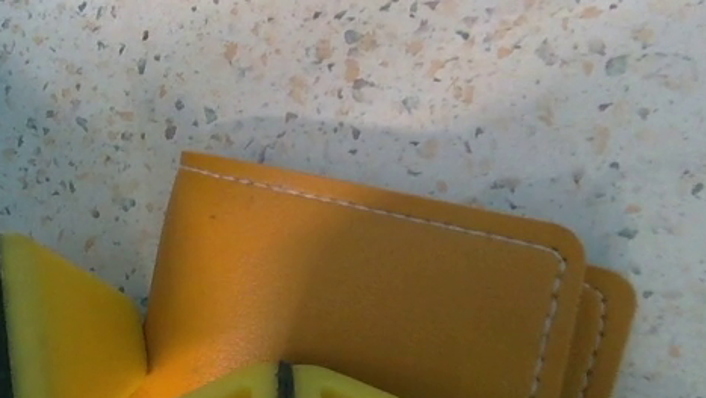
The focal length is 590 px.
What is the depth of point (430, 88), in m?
0.100
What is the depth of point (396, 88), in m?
0.102
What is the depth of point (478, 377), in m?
0.085
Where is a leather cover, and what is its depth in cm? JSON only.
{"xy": [448, 304], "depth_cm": 8.6}
